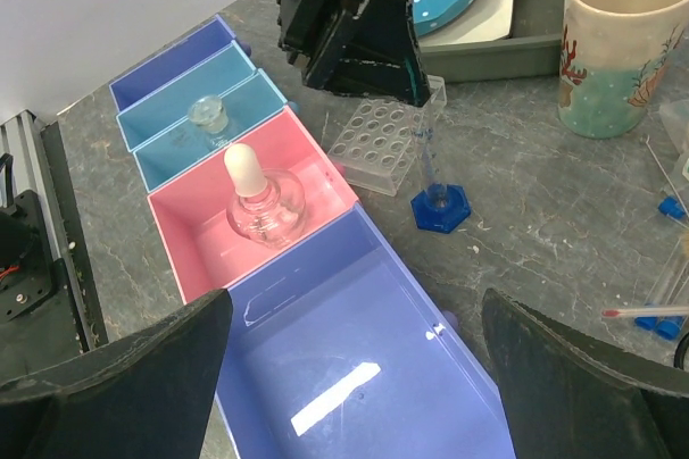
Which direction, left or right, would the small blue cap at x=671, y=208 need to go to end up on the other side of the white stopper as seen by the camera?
left
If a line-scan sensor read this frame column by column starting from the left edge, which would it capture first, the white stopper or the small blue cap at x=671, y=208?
the white stopper
